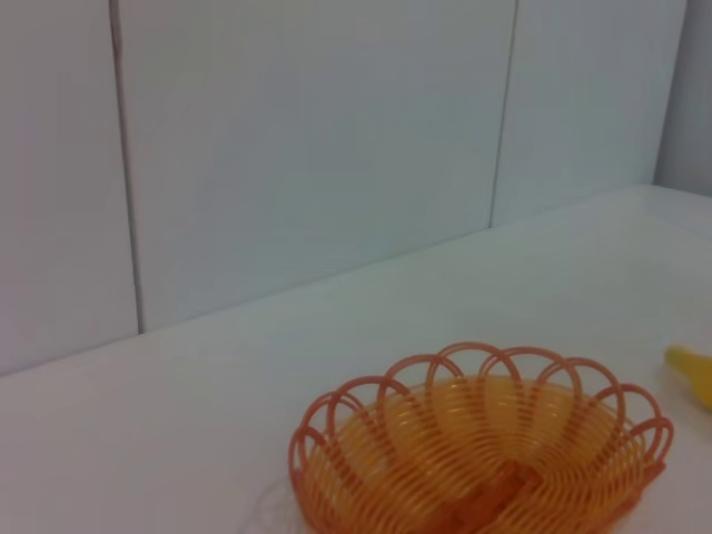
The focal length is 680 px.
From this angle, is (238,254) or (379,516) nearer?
(379,516)

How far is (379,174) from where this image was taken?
551 mm

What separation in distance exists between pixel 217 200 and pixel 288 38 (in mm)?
116

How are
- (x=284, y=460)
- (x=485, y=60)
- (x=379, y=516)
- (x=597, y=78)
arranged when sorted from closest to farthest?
(x=379, y=516) < (x=284, y=460) < (x=485, y=60) < (x=597, y=78)

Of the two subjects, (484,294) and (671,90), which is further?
(671,90)

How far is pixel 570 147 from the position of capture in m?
0.733

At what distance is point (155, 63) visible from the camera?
0.391 meters

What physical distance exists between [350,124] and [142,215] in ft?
0.567

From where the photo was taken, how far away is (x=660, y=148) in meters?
0.889

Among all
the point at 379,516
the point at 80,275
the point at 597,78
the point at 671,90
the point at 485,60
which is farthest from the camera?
the point at 671,90

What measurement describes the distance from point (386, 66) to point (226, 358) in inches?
9.79

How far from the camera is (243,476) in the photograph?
0.328 m

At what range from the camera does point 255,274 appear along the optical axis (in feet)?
1.646

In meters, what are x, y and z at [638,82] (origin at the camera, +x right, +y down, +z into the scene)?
(0.329, -0.214, 0.779)

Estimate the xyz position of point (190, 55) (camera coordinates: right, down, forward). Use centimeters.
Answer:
(-9.3, -12.8, 40.3)

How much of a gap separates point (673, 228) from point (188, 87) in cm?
53.0

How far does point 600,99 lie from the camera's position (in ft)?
2.421

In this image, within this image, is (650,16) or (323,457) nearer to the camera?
(323,457)

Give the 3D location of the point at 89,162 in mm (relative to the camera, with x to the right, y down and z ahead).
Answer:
(-147, -61, 387)

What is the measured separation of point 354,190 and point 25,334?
0.846 feet

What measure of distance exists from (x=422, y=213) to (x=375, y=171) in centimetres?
8.0

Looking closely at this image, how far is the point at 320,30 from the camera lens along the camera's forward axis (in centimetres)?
45.9

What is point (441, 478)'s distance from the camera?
1.001 ft
